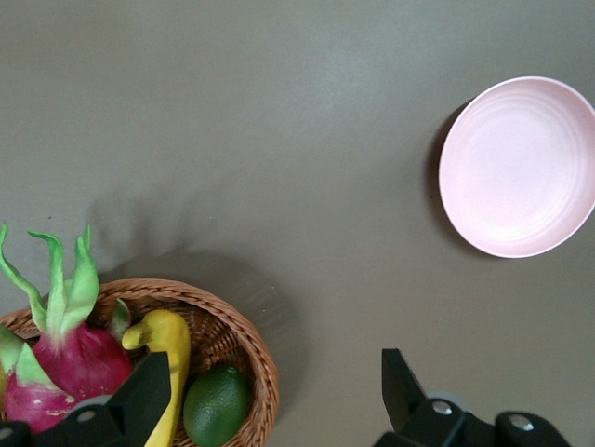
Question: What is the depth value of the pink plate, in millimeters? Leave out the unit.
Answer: 412

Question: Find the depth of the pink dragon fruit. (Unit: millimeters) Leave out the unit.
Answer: 295

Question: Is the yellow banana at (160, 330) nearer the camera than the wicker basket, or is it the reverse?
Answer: yellow banana

